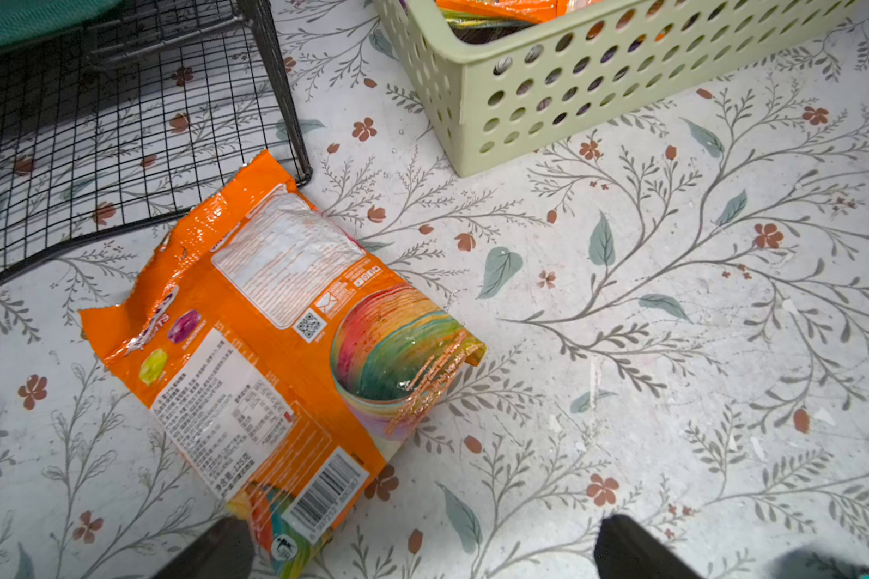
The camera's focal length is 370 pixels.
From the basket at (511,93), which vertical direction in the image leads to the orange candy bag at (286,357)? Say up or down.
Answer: down
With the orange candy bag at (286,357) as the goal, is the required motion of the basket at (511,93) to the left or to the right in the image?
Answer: left
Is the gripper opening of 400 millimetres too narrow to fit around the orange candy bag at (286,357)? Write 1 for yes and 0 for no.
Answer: 0
